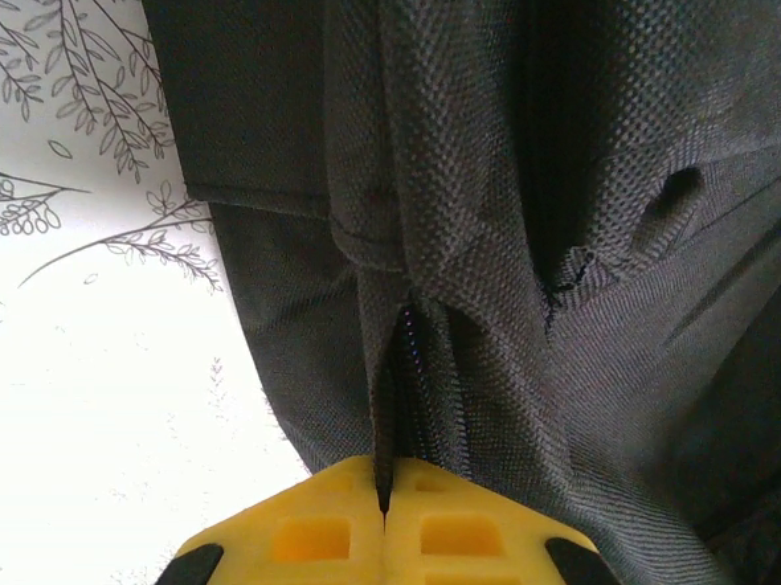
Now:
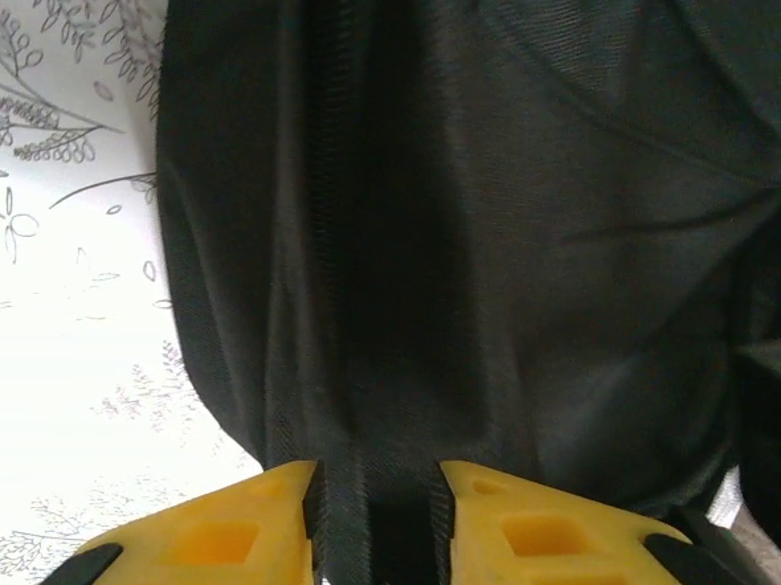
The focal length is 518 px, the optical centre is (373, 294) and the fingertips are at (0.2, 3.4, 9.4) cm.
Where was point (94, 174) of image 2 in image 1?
[62, 242]
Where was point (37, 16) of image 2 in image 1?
out of view
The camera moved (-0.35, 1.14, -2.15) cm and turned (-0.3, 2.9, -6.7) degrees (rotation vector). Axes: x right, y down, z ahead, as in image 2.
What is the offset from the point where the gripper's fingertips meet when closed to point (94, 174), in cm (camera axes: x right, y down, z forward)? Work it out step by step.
Match in image 1: (62, 242)
Lens distortion: small
With the camera's turn undone = (62, 242) rotated by (0.3, -2.9, 6.7) degrees = (34, 199)
Shift in x = 34 - 94 = -60 px
Pixels from centre = 34 - 373 = -339 px
Depth = (focal length * move right - pixels from centre * move ahead) / shift = (518 * (-0.35) - (-339) * (-2.15)) / (-60) = (-181.3 - 728.85) / (-60) = -910.15 / (-60) = 15.2 cm
Right of the camera = (x - centre x) * depth / focal length = (94 - 373) * 15.2 / 518 = -8.2 cm
Down from the camera = (y - centre y) * depth / focal length = (174 - 294) * 15.2 / 518 = -3.5 cm
From the fingertips = (right, down, depth) - fingertips = (-8.2, -3.5, 15.2) - (0.2, 3.4, 9.4) = (-8.4, -6.9, 5.8) cm
Would closing now pinch that exact spot? no
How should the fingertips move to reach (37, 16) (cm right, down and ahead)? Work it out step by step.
Match in image 1: out of view, so can't triangulate
Estimated depth ≈ 13.3 cm
Right of the camera ≈ -8.8 cm
Down from the camera ≈ -7.2 cm
From the fingertips = (right, down, depth) - fingertips = (-8.8, -7.2, 13.3) - (0.2, 3.4, 9.4) = (-9.0, -10.6, 3.9) cm
Would closing now pinch that exact spot? no
